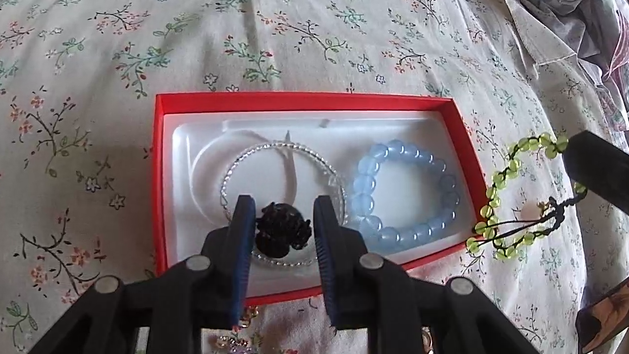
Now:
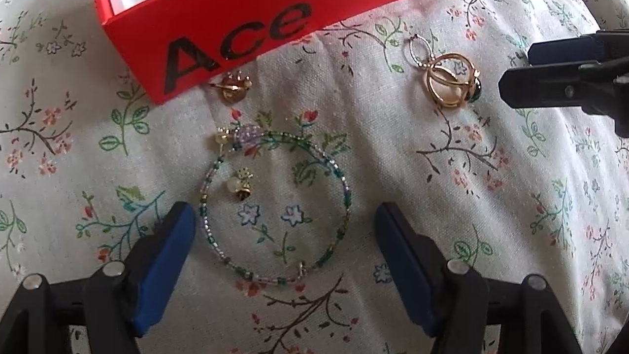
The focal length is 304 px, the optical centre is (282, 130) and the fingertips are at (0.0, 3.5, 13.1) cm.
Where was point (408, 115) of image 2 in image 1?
out of view
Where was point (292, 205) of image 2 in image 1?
out of view
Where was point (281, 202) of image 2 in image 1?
out of view
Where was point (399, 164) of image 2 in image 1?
out of view
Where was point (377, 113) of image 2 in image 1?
out of view
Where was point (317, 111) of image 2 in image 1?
[297, 351]
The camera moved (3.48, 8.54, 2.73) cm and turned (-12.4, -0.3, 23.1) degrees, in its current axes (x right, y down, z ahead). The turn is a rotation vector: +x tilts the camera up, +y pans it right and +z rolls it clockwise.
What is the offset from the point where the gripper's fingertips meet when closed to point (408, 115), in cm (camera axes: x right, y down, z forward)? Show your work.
Match in image 1: out of view, so can't triangulate
Depth ≈ 12.9 cm
Right of the camera ≈ 5.7 cm
Down from the camera ≈ -0.7 cm
Offset = (right, down, depth) - fingertips = (5.7, -0.7, 12.9) - (0.0, 3.5, 13.1) = (5.7, -4.2, -0.2) cm
Between the fingers? no
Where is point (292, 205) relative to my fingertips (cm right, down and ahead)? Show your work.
Match in image 1: out of view, so can't triangulate
Depth ≈ 11.9 cm
Right of the camera = (x - centre x) · depth / focal length = (292 - 282) · 11.9 / 304 = 0.4 cm
Down from the camera = (y - centre y) · depth / focal length = (205 - 130) · 11.9 / 304 = 2.9 cm
Offset = (right, down, depth) - fingertips = (0.4, 2.9, 11.9) - (0.0, 3.5, 13.1) = (0.4, -0.6, -1.2) cm
Between the fingers? yes
